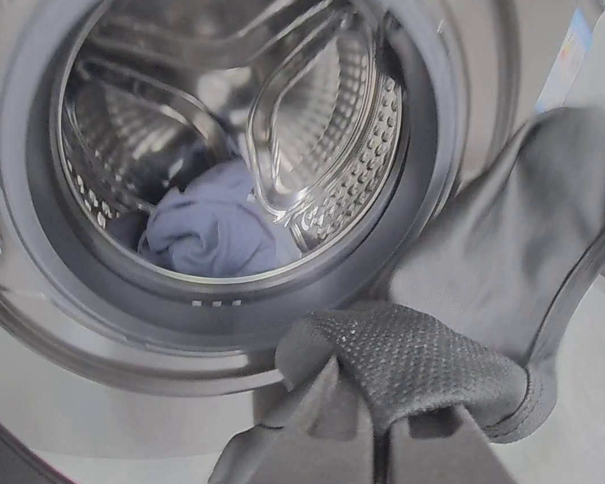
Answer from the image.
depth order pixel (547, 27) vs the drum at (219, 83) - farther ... drum at (219, 83)
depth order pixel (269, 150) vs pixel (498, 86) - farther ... pixel (269, 150)
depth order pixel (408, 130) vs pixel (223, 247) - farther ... pixel (223, 247)
